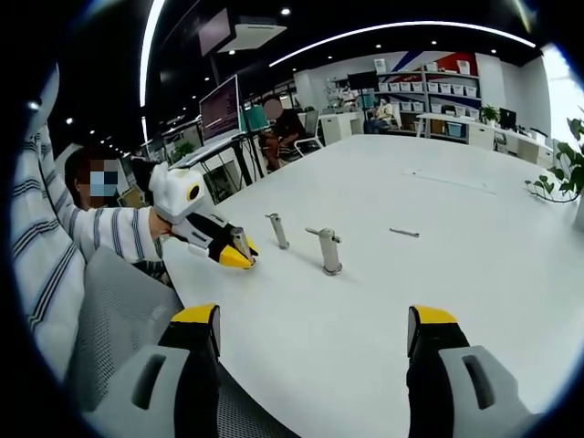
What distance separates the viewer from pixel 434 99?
3.178 metres

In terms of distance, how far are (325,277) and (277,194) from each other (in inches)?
12.64

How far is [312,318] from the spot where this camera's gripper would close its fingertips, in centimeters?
9.2

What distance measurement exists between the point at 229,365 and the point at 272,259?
0.584ft

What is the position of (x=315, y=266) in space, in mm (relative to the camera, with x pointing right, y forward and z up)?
(16, 272, -63)

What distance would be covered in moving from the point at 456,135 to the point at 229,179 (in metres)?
4.808

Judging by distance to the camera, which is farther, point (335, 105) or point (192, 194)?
point (335, 105)

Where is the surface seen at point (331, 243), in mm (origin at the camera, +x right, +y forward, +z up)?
(32, 225, -24)

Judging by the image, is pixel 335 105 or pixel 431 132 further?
pixel 335 105

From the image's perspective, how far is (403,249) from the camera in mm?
259

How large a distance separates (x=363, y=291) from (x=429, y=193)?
11.64 inches

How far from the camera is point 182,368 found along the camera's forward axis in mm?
63

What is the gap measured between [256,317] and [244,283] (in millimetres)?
68

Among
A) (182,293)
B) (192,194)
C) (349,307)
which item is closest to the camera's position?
(349,307)

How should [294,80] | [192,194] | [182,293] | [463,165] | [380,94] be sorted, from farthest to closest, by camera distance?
[294,80] > [380,94] > [463,165] > [182,293] > [192,194]

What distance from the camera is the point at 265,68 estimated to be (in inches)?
54.73

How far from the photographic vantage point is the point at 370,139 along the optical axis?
922 millimetres

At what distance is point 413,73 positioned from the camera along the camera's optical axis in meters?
3.117

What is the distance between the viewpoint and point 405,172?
480 millimetres

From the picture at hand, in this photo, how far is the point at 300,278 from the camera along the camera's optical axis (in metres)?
0.260

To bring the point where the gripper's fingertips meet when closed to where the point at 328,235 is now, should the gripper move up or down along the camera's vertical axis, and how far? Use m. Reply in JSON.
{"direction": "up", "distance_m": 0.047}

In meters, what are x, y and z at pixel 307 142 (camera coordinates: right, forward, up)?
(0.031, 2.130, 0.936)

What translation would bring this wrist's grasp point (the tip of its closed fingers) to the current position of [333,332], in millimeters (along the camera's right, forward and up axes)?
(27, 57, -56)

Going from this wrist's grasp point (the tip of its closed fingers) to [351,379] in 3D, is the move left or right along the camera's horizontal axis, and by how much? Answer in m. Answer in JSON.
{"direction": "right", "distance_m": 0.040}

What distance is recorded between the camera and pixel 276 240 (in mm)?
346

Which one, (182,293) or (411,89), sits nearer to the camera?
(182,293)

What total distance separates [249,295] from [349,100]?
4.824 m
